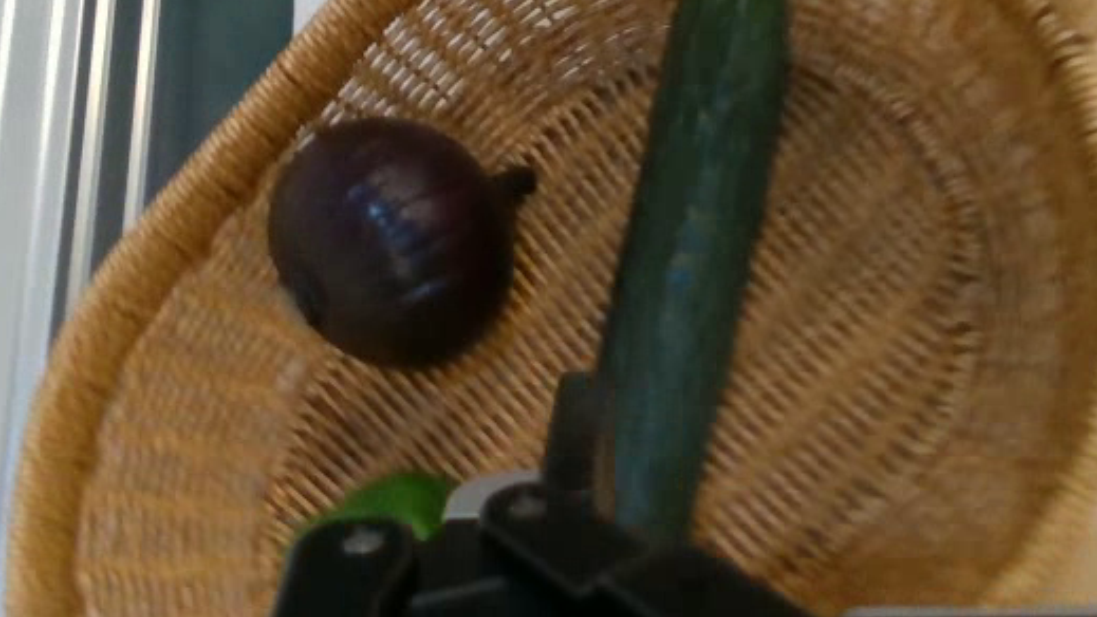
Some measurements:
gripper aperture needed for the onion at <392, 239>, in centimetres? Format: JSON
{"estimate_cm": 7.5}
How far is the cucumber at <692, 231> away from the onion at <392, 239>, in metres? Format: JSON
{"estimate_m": 0.087}
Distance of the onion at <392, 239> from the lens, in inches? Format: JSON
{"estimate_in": 14.6}
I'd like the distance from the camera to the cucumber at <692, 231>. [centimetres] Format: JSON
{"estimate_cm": 36.3}
